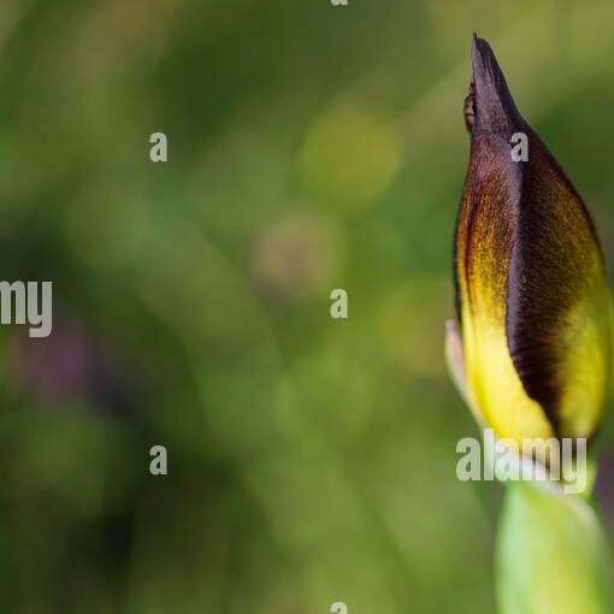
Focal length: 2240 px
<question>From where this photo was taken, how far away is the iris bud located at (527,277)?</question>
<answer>27.6 centimeters</answer>
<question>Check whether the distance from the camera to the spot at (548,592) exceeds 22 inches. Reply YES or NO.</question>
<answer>NO</answer>
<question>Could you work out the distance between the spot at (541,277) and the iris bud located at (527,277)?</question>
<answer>0.2 centimeters</answer>
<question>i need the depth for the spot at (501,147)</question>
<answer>27.0 centimeters</answer>
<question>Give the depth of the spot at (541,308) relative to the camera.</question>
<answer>27.8 centimeters</answer>
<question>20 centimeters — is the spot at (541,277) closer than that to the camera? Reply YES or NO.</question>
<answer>NO</answer>
